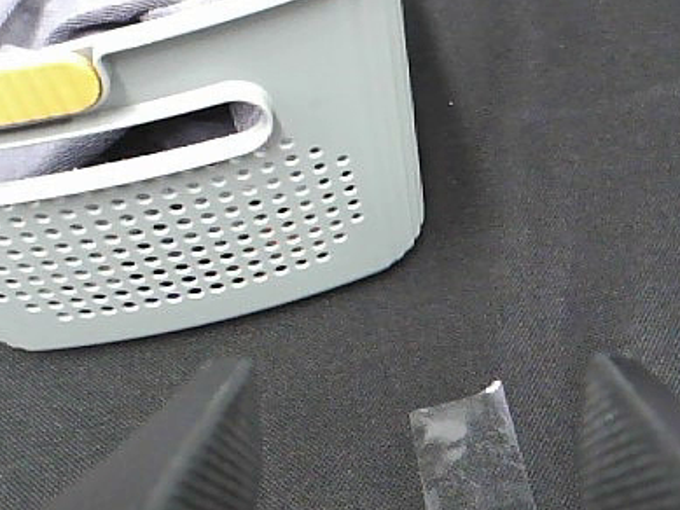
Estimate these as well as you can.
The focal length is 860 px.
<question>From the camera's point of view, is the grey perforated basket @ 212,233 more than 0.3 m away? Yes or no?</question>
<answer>Yes.</answer>
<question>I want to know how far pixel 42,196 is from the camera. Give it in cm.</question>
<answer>33.7 cm, roughly.</answer>
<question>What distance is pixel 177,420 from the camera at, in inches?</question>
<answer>I'd estimate 3.9 in.</answer>
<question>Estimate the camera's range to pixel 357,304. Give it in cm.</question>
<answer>43.9 cm from the camera.</answer>
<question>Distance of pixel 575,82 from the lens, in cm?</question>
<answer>It's roughly 50.7 cm from the lens.</answer>
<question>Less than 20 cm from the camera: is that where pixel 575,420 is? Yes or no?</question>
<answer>No.</answer>
